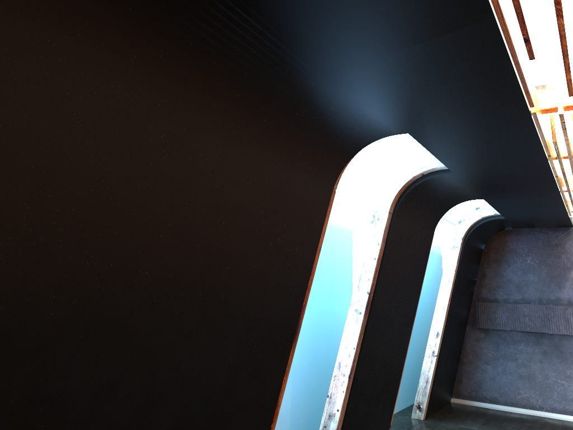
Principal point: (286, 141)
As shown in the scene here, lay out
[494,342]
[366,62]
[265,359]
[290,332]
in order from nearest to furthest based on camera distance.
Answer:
[366,62] < [265,359] < [290,332] < [494,342]

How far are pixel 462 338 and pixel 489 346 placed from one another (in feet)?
1.51

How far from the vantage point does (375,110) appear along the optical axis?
133 inches

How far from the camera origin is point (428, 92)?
10.00 feet

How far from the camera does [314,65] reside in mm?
2760

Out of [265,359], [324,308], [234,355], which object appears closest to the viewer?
[234,355]

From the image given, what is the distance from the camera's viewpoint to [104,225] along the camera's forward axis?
2.29m

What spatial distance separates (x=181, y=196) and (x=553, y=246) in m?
8.09

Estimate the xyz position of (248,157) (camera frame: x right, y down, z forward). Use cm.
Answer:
(-24, 10, 308)

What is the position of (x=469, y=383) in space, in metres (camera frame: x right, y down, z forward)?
(3.26, 4.30, 8.73)

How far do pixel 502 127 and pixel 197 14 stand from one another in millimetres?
2463

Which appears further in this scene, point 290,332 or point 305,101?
point 290,332

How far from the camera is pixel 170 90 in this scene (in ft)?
8.08

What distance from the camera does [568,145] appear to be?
3530 millimetres

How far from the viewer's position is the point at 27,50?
189 cm

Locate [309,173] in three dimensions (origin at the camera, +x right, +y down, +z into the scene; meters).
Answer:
(0.18, 0.24, 3.70)

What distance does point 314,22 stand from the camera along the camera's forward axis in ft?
7.62

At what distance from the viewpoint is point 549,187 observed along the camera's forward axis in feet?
17.9

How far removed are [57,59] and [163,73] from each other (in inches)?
20.4

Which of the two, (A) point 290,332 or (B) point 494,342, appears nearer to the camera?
(A) point 290,332

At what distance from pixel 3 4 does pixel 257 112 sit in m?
1.51

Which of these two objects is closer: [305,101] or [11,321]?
[11,321]

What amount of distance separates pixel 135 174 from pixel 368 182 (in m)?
5.94
